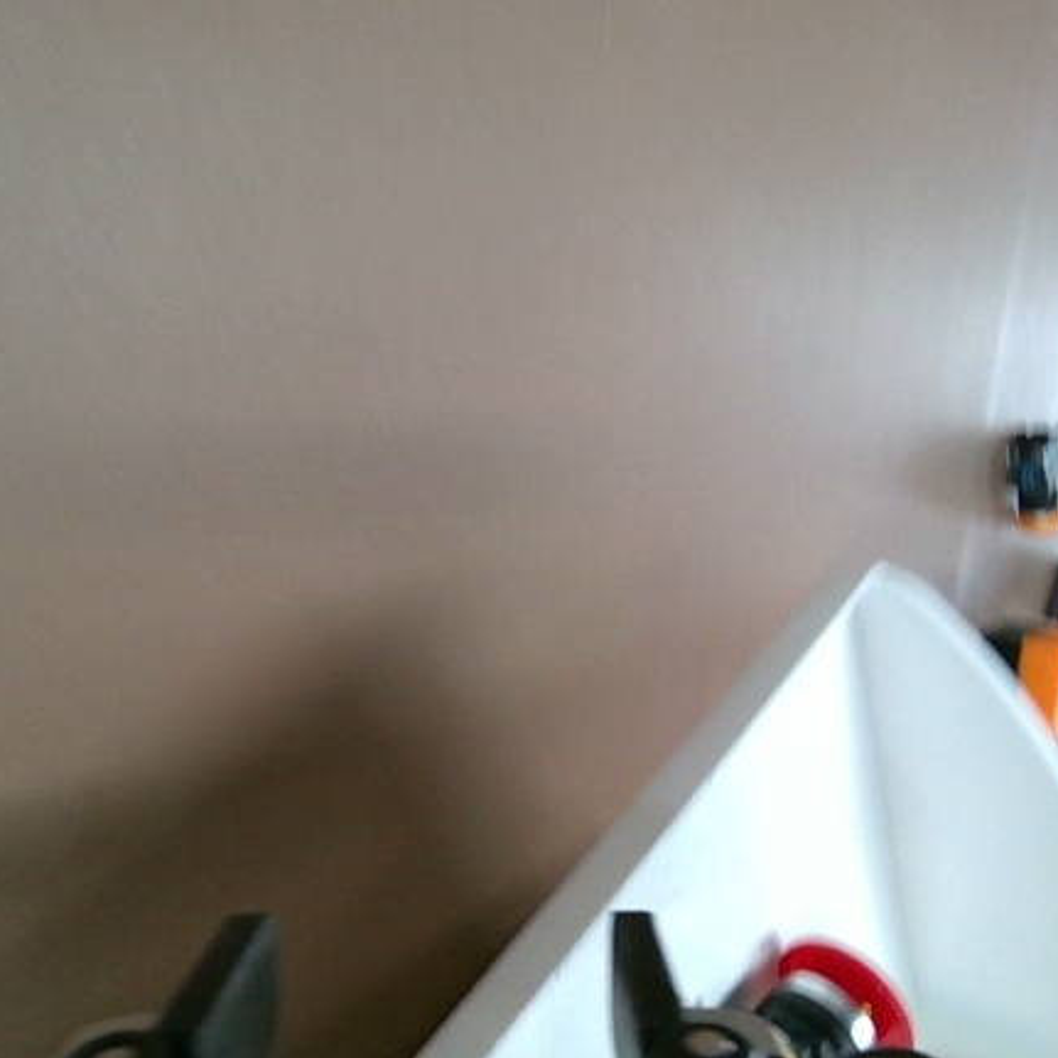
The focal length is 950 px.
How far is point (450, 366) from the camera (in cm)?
32.9
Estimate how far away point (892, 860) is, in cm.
36.4
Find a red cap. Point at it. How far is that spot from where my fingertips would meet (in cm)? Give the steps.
Where the fingertips would meet: pixel (443, 959), depth ≈ 16.4 cm
Red cap: pixel (845, 970), depth ≈ 31.5 cm
Ahead = object depth - fingertip depth = 31.5 - 16.4 = 15.1 cm
Right of the fingertips ≈ 12.4 cm
Down from the fingertips ≈ 6.1 cm
Straight-line distance = √(ahead² + right² + down²) = √(15.1² + 12.4² + 6.1²) = 20.5 cm
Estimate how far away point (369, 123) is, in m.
0.287
